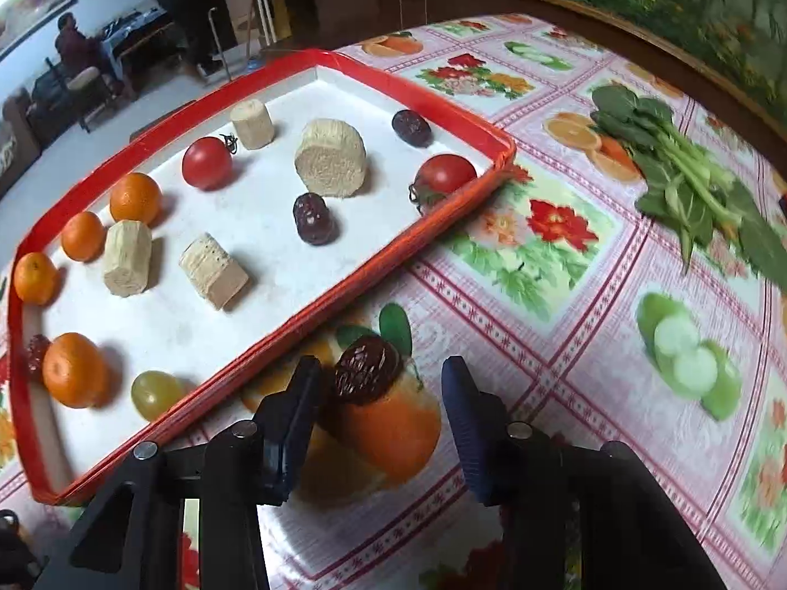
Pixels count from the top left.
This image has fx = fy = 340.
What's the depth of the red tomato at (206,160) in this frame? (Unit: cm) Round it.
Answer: about 17 centimeters
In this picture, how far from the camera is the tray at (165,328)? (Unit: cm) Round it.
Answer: about 14 centimeters
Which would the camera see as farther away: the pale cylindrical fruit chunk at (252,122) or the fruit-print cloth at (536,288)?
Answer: the pale cylindrical fruit chunk
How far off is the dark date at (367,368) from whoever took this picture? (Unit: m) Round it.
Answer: about 0.12 meters
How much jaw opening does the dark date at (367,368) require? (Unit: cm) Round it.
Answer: about 2 centimeters
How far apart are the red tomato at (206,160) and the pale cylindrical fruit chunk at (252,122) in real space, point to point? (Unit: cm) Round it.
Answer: about 4 centimeters
